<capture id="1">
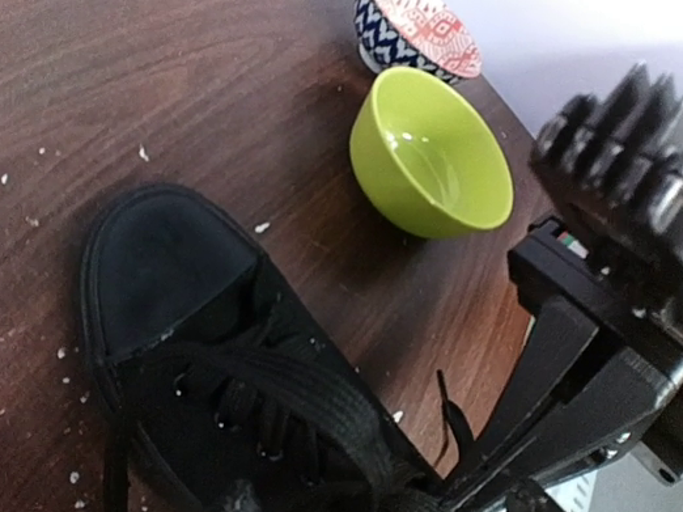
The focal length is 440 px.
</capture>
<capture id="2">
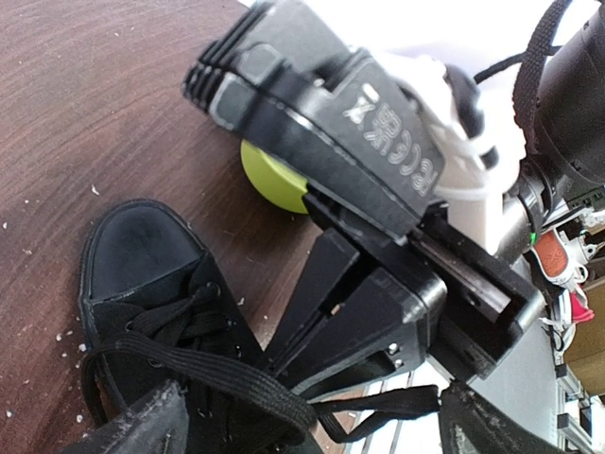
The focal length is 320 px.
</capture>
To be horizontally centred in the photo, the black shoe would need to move right.
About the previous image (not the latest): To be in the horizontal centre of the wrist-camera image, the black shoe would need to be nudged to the right.
